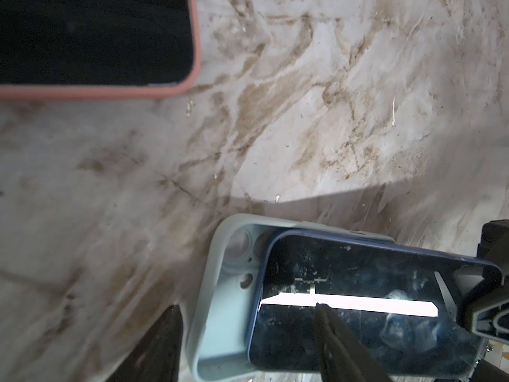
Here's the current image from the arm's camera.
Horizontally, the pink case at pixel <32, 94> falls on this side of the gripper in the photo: left
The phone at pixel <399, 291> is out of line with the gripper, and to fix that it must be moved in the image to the left.
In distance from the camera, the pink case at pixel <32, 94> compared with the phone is closer.
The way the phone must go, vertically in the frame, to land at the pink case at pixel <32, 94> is up.
